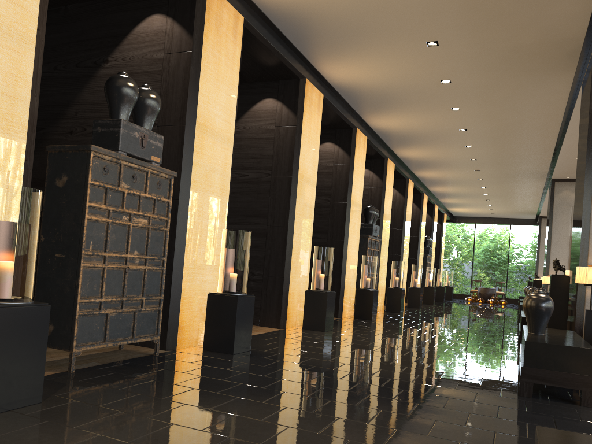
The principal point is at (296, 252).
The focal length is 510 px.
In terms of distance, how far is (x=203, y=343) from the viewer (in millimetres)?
6191

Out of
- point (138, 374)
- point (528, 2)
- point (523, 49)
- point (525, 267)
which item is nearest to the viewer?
point (138, 374)

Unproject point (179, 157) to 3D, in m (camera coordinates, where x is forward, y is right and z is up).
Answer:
(5.70, -1.30, 1.06)

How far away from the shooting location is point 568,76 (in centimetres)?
813

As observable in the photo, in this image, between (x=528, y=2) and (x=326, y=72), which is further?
(x=326, y=72)

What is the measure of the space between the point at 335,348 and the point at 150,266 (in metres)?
2.78

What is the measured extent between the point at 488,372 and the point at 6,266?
500 cm

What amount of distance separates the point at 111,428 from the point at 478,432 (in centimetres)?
240

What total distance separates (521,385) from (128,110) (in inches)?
175

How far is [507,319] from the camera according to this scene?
14459mm

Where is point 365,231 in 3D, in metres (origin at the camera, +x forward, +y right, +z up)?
(12.71, 1.72, 0.52)

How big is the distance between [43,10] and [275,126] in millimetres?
4914

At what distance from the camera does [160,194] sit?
5.21m

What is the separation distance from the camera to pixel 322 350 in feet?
21.2

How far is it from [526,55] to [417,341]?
15.0ft

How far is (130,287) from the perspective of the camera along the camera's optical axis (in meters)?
4.89

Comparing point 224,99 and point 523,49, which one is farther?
point 523,49

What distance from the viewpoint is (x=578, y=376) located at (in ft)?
15.0

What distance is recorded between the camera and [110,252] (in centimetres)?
461

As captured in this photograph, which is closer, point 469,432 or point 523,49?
point 469,432

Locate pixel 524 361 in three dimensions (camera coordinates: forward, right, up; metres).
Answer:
(4.75, 2.12, -1.01)

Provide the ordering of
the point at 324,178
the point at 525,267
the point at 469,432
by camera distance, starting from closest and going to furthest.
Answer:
1. the point at 469,432
2. the point at 324,178
3. the point at 525,267

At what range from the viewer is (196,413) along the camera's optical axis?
3.42 meters
